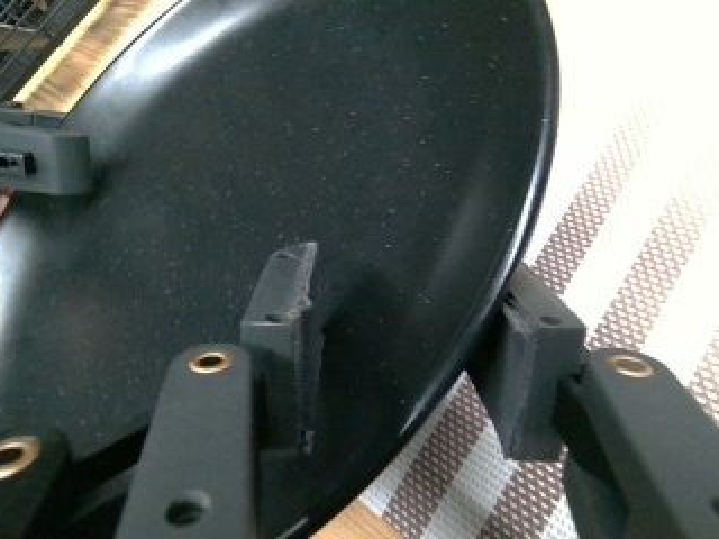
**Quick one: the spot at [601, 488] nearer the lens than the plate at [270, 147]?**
Yes

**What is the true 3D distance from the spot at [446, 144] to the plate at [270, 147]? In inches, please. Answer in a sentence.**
I get 3.2 inches.

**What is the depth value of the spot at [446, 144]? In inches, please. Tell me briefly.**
4.3 inches.

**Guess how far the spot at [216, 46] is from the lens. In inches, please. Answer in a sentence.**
I'd estimate 8.0 inches.

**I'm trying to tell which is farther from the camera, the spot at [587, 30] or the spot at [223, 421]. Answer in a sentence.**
It's the spot at [587, 30].

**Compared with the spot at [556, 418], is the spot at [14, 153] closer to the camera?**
No

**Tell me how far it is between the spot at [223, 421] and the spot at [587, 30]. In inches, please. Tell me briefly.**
Close to 7.1 inches.

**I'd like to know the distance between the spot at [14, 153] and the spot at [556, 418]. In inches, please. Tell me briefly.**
About 8.0 inches.

